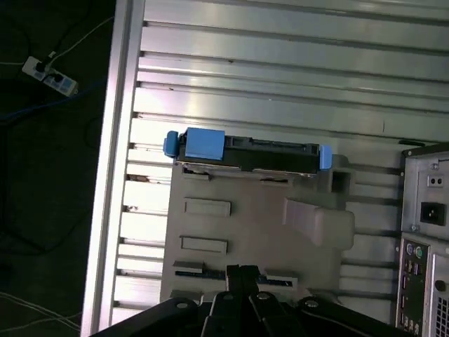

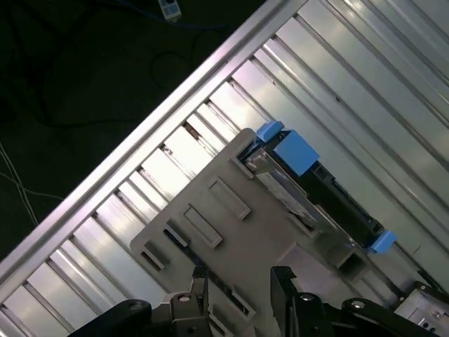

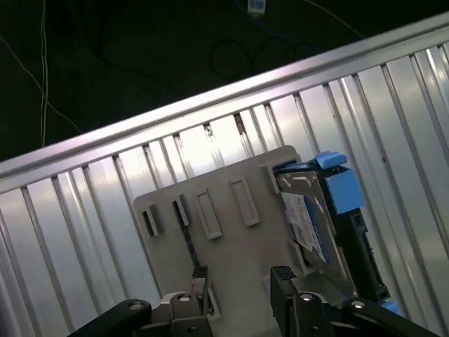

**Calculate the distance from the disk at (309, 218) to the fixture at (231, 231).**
12.1 cm

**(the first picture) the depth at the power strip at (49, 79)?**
117.0 cm

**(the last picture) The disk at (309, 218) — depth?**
23.7 cm

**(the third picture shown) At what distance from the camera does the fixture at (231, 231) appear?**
33.6 cm

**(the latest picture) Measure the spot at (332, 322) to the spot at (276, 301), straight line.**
3.2 cm

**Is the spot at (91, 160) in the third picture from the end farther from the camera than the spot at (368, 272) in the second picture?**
Yes

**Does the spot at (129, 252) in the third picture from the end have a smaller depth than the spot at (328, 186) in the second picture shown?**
No

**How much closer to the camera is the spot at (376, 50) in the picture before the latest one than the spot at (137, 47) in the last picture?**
82.4 cm

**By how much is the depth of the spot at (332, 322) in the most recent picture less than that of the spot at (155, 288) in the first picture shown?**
23.8 cm

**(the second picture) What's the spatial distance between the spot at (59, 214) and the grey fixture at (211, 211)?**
18.9 cm

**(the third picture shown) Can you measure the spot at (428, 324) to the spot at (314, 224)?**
26.1 cm

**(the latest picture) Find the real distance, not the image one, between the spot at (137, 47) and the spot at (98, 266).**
108.1 cm

